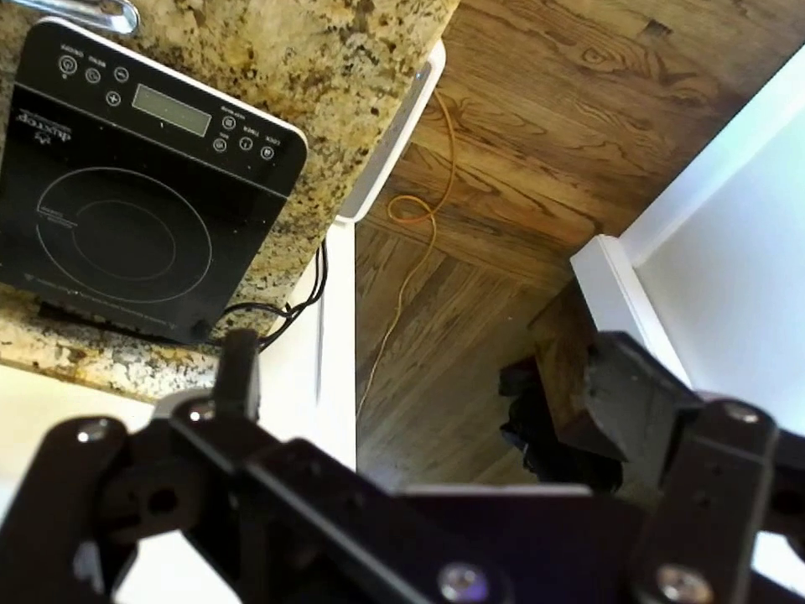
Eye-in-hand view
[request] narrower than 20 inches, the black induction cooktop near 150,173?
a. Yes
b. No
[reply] a
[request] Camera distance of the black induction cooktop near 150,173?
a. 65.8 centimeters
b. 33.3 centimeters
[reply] a
